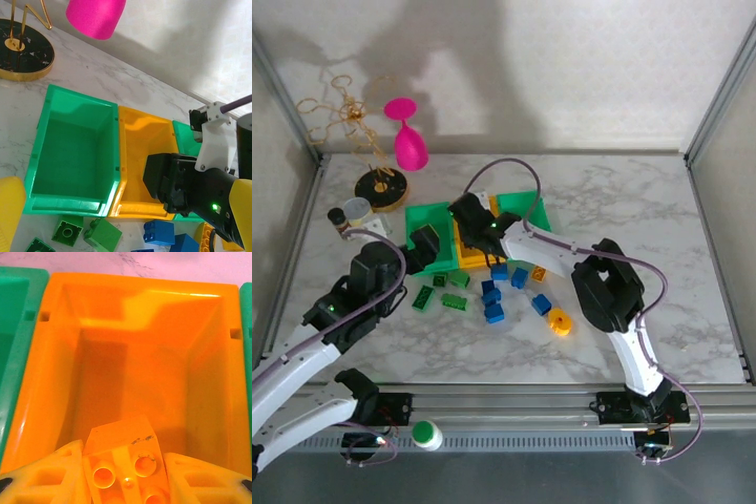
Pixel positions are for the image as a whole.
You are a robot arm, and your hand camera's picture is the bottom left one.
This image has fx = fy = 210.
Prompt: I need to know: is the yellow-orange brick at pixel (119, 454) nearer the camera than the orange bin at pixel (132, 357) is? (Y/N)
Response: Y

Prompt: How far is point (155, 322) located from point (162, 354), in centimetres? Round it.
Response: 4 cm

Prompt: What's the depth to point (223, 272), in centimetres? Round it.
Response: 23 cm

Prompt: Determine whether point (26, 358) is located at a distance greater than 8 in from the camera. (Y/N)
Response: N

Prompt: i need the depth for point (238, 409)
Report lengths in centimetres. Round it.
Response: 11 cm

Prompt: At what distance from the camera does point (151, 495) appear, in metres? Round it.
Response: 0.08 m

